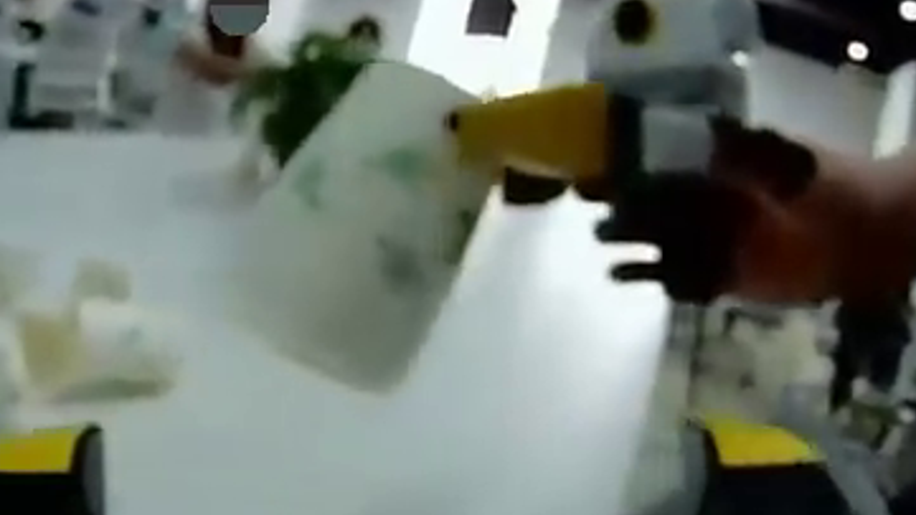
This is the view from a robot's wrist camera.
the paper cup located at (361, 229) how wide Best guess: 5.4 cm.
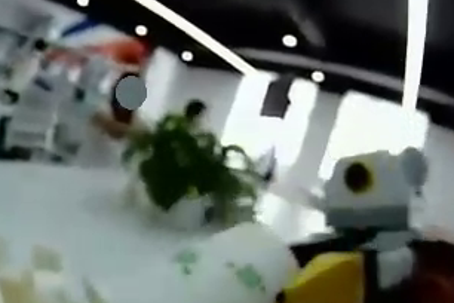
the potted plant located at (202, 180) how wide Best guess: 25.7 cm.
